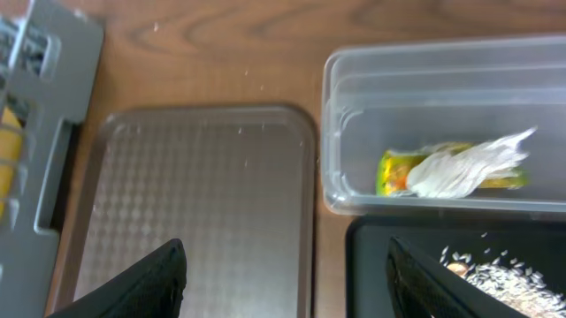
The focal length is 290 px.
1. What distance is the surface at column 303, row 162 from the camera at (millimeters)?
333 millimeters
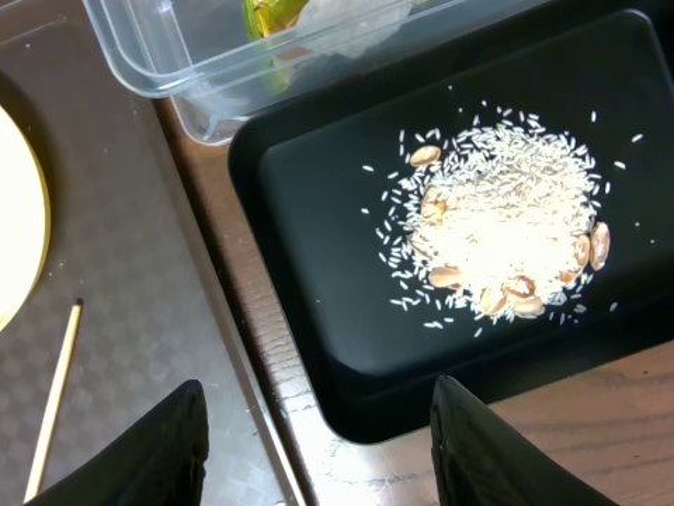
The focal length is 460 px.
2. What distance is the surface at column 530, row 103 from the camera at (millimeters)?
277 millimeters
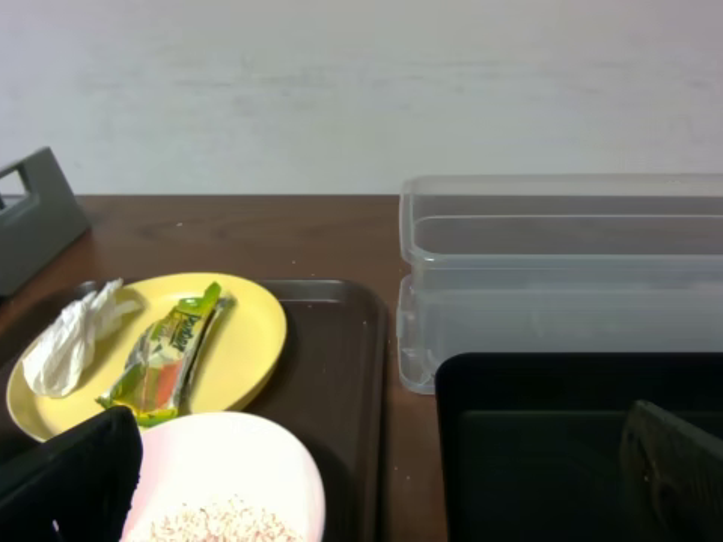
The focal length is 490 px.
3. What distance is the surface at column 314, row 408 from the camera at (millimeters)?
319 millimeters
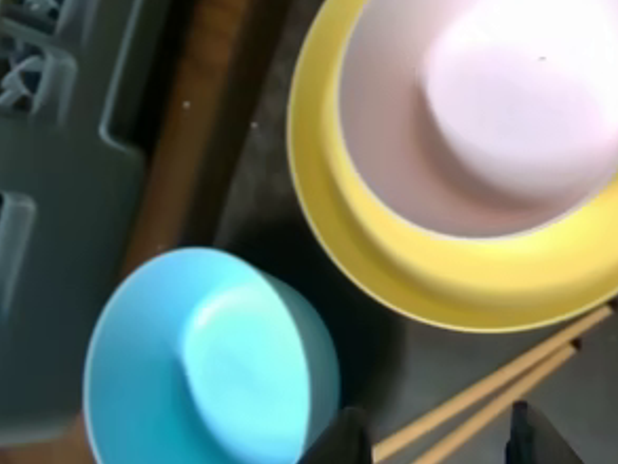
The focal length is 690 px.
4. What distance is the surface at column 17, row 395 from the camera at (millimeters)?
371 millimeters
